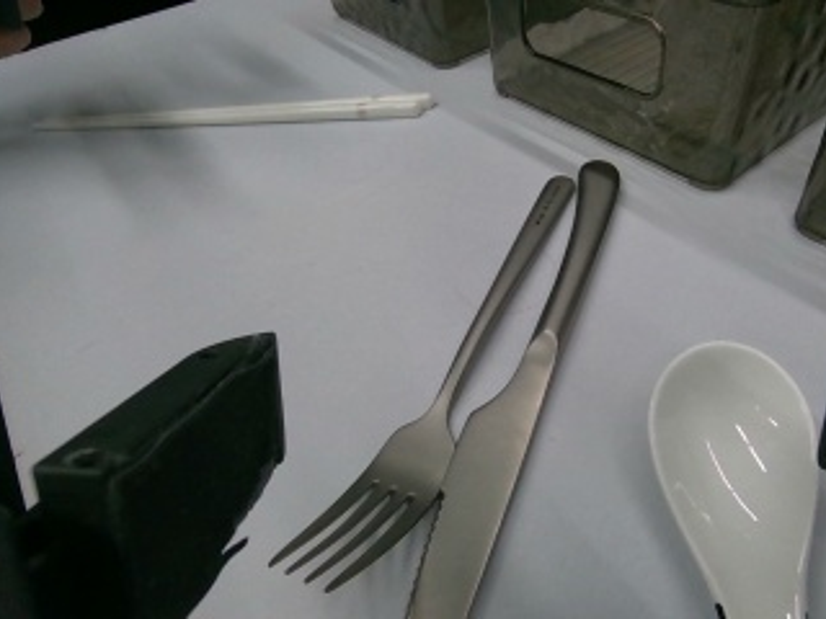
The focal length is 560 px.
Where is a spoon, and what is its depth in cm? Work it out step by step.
Location: (731, 419)
Opposite edges: (662, 481), (816, 481)
Size in the image = 816 - 662 = 154 px
True size: about 3.7 cm
Distance from the camera = focal length * true size / size in the image = 560 * 3.7 / 154 = 13.5 cm
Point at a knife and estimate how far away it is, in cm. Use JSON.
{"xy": [494, 439], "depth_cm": 16.6}
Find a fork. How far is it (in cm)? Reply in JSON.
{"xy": [391, 493], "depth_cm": 15.8}
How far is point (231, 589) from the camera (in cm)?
14.6
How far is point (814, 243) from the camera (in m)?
0.208
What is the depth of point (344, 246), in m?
0.238
